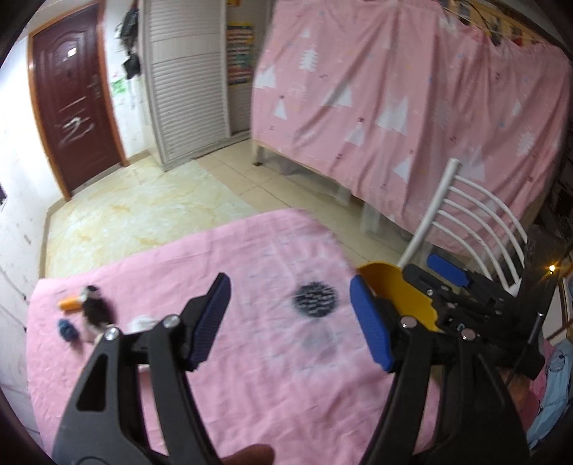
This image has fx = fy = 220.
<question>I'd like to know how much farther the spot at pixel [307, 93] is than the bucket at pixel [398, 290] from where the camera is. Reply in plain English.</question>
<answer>The additional distance from the camera to the spot at pixel [307, 93], beyond the bucket at pixel [398, 290], is 79.0cm.</answer>
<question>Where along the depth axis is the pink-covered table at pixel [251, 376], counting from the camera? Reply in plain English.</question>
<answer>By my estimate, the pink-covered table at pixel [251, 376] is 18.6cm from the camera.</answer>
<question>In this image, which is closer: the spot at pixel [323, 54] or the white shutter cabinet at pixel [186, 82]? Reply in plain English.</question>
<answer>Of the spot at pixel [323, 54] and the white shutter cabinet at pixel [186, 82], nearest the camera position is the spot at pixel [323, 54].</answer>
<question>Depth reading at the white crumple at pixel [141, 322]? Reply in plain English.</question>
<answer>The image puts the white crumple at pixel [141, 322] at a depth of 18.7cm.</answer>
